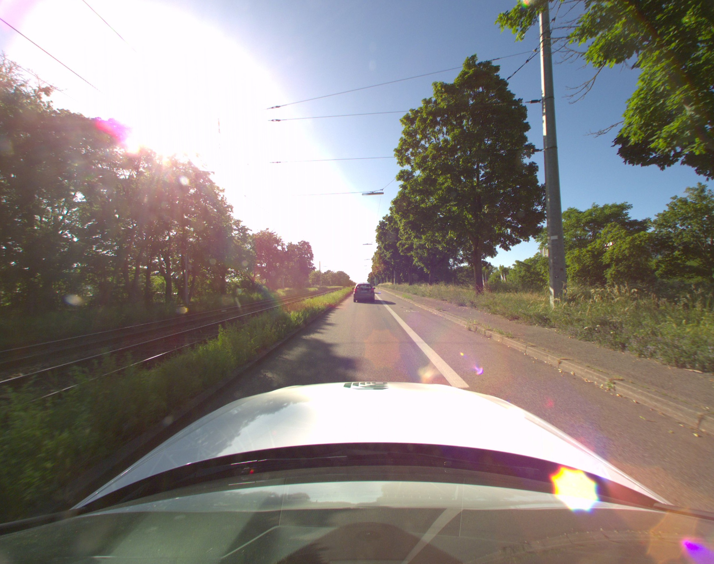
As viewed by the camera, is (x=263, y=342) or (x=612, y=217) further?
(x=612, y=217)

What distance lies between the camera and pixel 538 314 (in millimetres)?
8395

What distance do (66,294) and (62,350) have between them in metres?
32.2

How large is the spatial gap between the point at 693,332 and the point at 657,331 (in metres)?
0.48

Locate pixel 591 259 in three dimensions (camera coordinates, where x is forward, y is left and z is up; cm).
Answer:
(3126, -2681, 238)

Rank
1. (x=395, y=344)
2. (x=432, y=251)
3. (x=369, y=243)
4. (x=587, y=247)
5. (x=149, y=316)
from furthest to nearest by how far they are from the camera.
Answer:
(x=369, y=243) → (x=587, y=247) → (x=432, y=251) → (x=149, y=316) → (x=395, y=344)

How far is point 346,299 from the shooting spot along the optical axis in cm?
2392

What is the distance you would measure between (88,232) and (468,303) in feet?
109

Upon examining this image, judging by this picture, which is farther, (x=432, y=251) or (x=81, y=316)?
(x=432, y=251)

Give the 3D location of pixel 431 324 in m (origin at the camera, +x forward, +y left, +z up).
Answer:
(9.53, -2.48, -1.54)

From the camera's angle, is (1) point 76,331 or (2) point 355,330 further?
(1) point 76,331

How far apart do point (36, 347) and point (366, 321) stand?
9.45 metres

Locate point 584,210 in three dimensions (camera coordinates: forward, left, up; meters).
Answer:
(37.25, -31.08, 9.57)

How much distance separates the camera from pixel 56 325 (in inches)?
337

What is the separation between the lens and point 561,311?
24.0ft

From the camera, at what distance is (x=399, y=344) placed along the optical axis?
639 cm

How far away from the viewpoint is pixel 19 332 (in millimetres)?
7861

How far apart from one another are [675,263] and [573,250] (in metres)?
9.14

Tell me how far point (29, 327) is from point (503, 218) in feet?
62.6

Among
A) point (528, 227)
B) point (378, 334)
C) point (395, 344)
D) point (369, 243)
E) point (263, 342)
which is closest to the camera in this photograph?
point (263, 342)

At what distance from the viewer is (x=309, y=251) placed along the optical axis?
73987 millimetres

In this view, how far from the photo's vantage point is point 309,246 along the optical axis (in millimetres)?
74510

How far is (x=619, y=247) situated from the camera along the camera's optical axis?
27.7 metres
